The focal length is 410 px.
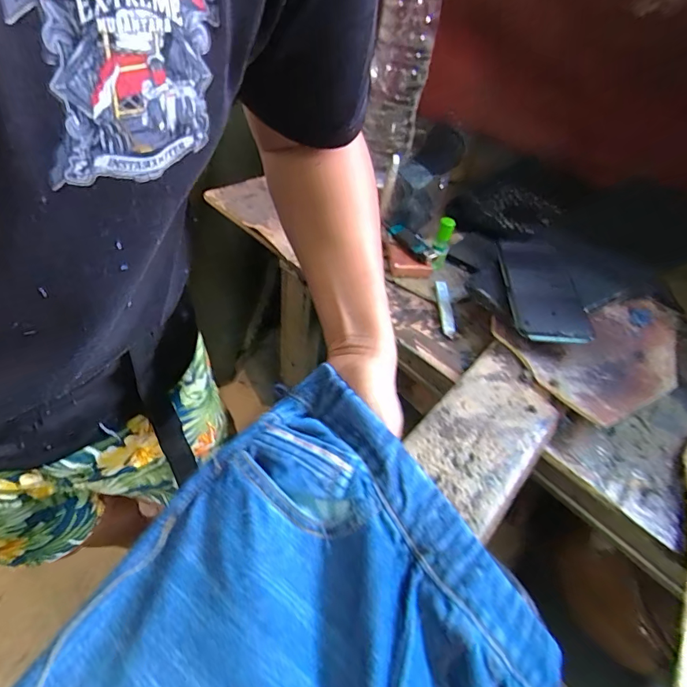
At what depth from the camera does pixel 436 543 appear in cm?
24.5

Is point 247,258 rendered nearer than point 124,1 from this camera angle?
No

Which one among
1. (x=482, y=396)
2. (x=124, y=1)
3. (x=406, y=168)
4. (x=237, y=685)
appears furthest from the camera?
(x=406, y=168)

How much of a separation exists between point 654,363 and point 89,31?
20.84 inches

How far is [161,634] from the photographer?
0.711 ft

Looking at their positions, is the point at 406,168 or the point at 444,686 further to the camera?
the point at 406,168

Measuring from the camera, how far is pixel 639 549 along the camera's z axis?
1.323ft

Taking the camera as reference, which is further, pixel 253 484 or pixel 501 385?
pixel 501 385

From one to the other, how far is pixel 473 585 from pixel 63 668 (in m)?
0.230

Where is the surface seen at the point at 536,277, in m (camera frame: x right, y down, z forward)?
(0.223, -0.076, 0.470)

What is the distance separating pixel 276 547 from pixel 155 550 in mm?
75

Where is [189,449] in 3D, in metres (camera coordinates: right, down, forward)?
(-0.205, 0.140, 0.539)

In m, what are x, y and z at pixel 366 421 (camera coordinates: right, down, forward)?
(0.015, 0.051, 0.269)

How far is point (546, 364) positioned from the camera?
41.9cm

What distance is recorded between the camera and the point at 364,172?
375mm

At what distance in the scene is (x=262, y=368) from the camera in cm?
141.8

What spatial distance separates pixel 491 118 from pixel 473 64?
0.653 feet

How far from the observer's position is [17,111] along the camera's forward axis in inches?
5.56

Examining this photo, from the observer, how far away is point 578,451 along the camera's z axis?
1.307 feet

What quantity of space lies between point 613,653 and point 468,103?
135.0cm

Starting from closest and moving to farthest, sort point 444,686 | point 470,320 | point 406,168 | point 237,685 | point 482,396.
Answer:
point 237,685, point 444,686, point 482,396, point 470,320, point 406,168

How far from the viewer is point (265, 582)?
0.222 meters

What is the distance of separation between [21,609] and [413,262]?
122.2cm
